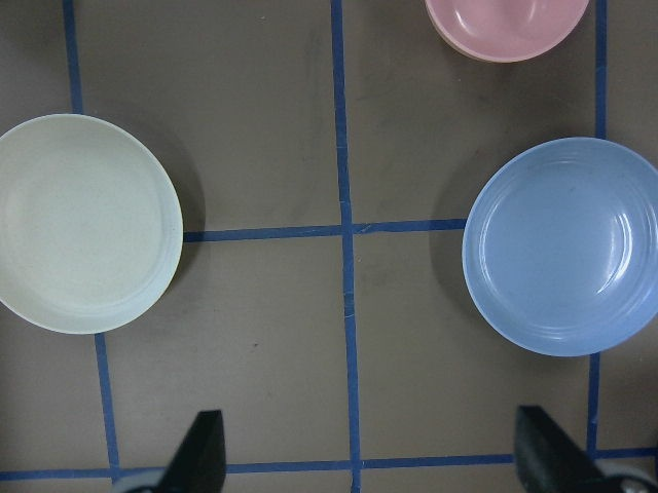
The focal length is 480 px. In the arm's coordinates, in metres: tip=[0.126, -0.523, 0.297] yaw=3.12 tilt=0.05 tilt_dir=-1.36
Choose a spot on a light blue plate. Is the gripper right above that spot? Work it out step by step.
Light blue plate: at (561, 248)
Where the gripper would land: (348, 287)
Offset right in the picture ≈ 0.202 m
Offset up in the picture ≈ 0.034 m
Picture right, in the arm's axes = (cos(yaw), sin(yaw)) = (cos(3.12), sin(3.12)) = (-1.000, 0.022)
Picture up, in the arm's axes = (-sin(yaw), cos(yaw)) = (-0.022, -1.000)
Move = offset right × picture right + offset up × picture up = 0.202 × (-1.000, 0.022) + 0.034 × (-0.022, -1.000) = (-0.203, -0.030) m
Target = tip + move = (0.126, -0.523) + (-0.203, -0.030) = (-0.077, -0.553) m
Distance to move = √((-0.203)² + (-0.030)²) = 0.205 m
Lined up (within 0.02 m)? 0.205 ≥ 0.02, so no
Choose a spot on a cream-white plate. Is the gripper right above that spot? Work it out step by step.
Cream-white plate: at (81, 222)
Where the gripper would land: (348, 287)
Offset right in the picture ≈ -0.252 m
Offset up in the picture ≈ 0.069 m
Picture right, in the arm's axes = (cos(yaw), sin(yaw)) = (cos(3.12), sin(3.12)) = (-1.000, 0.022)
Picture up, in the arm's axes = (-sin(yaw), cos(yaw)) = (-0.022, -1.000)
Move = offset right × picture right + offset up × picture up = -0.252 × (-1.000, 0.022) + 0.069 × (-0.022, -1.000) = (0.250, -0.075) m
Target = tip + move = (0.126, -0.523) + (0.250, -0.075) = (0.376, -0.598) m
Distance to move = √(0.250² + (-0.075)²) = 0.261 m
Lined up (within 0.02 m)? 0.261 ≥ 0.02, so no
